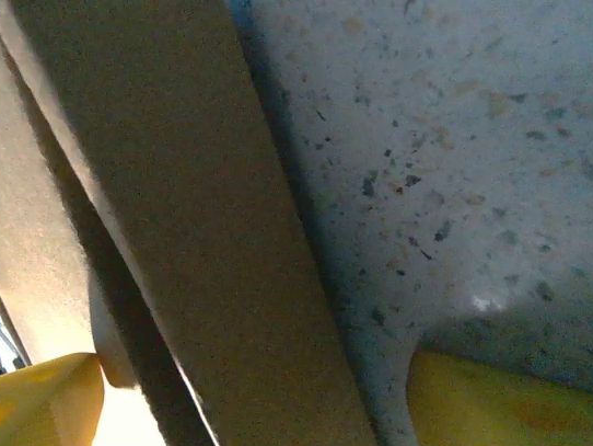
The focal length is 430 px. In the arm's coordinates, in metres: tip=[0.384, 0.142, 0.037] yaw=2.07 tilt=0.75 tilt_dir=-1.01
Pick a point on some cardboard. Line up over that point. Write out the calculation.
Cardboard: pixel (108, 94)
Going straight down, the gripper lands at: (254, 374)
Offset right in the image ≈ -0.013 m
Offset up in the image ≈ 0.060 m
Image right, in the arm's axes = (cos(yaw), sin(yaw)) = (cos(2.07), sin(2.07)) = (-0.479, 0.878)
Image up, in the arm's axes = (-sin(yaw), cos(yaw)) = (-0.878, -0.479)
Move = offset right × image right + offset up × image up = -0.013 × (-0.479, 0.878) + 0.060 × (-0.878, -0.479) = (-0.046, -0.040) m
Target = tip + move = (0.384, 0.142) + (-0.046, -0.040) = (0.338, 0.102) m
Distance to move = √((-0.046)² + (-0.040)²) = 0.061 m
Lined up already (within 0.02 m)? 0.061 ≥ 0.02, so no
